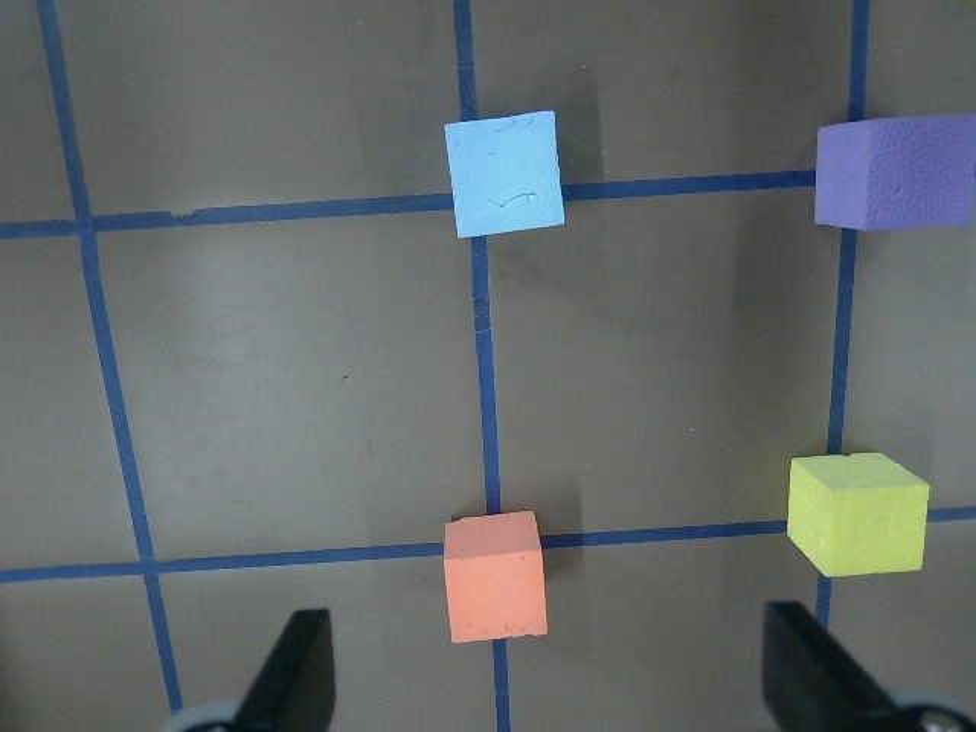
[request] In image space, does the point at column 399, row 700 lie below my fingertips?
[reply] Yes.
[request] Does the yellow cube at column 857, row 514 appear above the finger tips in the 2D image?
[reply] Yes.
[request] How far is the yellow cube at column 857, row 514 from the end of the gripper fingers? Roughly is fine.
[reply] About 35 cm.
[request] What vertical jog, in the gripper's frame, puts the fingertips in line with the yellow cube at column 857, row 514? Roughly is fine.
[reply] Down: 6 cm.
